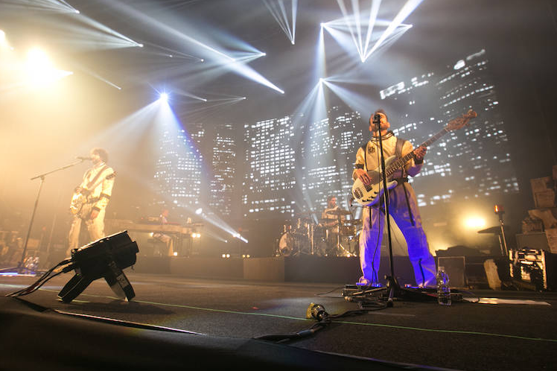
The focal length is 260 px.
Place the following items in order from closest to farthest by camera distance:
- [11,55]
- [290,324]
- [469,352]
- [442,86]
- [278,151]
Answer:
[469,352], [290,324], [11,55], [442,86], [278,151]

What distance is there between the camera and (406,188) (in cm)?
383

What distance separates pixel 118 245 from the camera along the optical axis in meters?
2.44

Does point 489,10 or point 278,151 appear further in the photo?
point 278,151

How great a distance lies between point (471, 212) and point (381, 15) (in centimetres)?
930

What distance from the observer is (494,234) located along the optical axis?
10.2 metres

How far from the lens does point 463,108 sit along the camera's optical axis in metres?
14.2

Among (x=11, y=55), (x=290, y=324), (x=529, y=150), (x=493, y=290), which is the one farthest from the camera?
(x=11, y=55)

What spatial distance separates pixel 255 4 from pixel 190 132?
17136mm

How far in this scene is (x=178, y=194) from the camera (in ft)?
94.1

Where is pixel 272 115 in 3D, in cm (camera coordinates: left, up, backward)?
(50, 520, -1919)

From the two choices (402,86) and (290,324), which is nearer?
(290,324)

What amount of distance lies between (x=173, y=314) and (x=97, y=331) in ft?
2.80

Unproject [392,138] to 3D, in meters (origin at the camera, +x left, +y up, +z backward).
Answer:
(-1.76, 0.74, -4.17)

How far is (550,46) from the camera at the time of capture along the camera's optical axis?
21.4 ft

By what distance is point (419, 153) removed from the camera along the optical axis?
373cm

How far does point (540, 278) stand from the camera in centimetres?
488

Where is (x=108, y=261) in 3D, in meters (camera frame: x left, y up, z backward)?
(1.63, -0.72, -2.38)

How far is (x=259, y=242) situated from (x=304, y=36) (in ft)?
31.5

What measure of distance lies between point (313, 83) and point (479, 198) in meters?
10.2

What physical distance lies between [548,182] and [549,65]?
2.92 meters

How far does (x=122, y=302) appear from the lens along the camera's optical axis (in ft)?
7.84

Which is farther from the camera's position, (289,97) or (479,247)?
(289,97)
